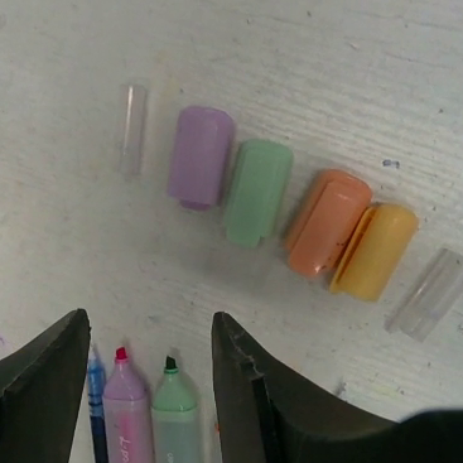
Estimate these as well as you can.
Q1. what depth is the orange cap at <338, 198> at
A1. 20.0 centimeters

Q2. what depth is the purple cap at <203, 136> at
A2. 20.9 centimeters

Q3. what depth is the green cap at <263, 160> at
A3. 20.5 centimeters

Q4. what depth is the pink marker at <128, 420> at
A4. 24.8 centimeters

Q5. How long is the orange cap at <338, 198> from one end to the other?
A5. 4.5 centimeters

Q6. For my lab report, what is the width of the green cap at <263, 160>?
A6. 2.2 centimeters

